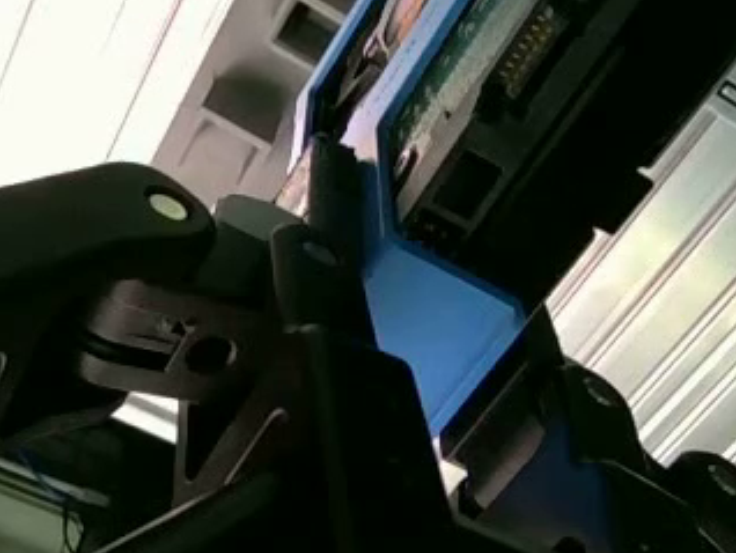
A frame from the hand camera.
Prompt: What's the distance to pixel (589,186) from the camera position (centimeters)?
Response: Roughly 12.9 centimeters from the viewpoint.

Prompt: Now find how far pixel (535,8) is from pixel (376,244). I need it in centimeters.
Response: Straight line: 3.9 centimeters.

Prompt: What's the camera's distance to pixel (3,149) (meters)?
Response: The camera is 0.479 meters from pixel (3,149).

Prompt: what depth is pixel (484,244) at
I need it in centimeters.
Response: 13.4 centimeters from the camera.

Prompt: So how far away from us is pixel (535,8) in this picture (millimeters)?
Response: I'd say 126 millimeters.

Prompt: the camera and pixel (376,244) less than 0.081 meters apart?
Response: Nope

